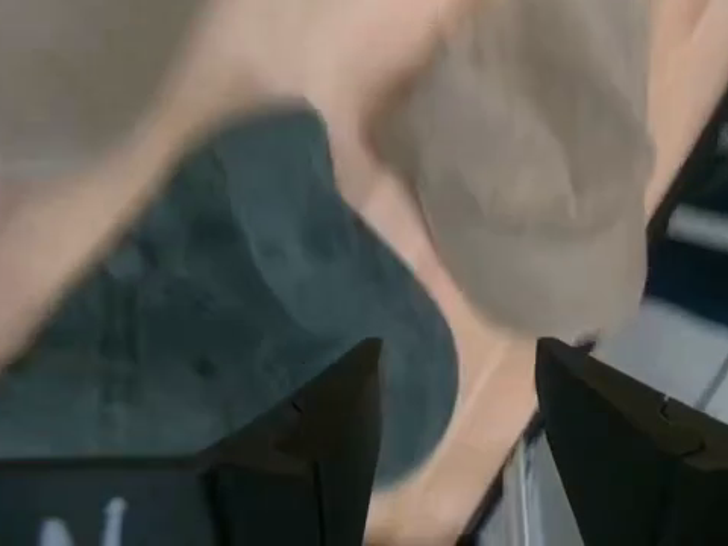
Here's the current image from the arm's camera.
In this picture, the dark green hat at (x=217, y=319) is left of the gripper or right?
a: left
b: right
a
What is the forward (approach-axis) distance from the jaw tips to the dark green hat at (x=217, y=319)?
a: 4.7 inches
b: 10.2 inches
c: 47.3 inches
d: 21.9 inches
a
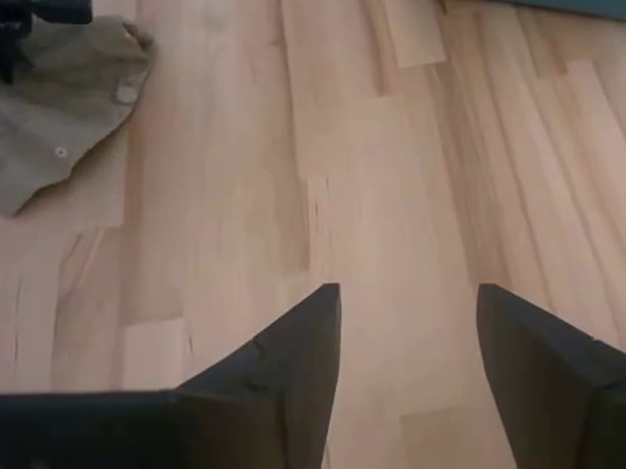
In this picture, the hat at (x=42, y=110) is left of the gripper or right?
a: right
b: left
b
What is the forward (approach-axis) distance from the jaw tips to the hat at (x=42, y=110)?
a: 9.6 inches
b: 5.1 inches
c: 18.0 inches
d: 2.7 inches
a
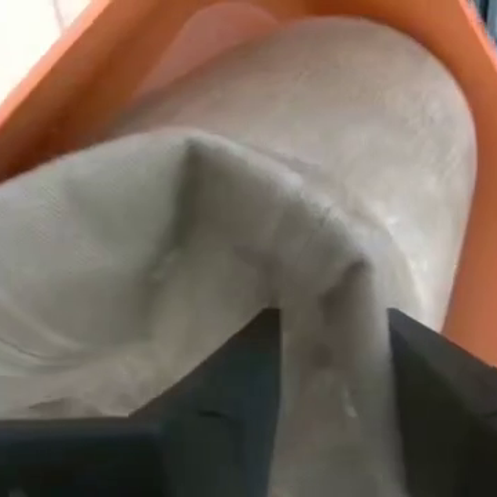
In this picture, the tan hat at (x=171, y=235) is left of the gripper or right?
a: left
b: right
a
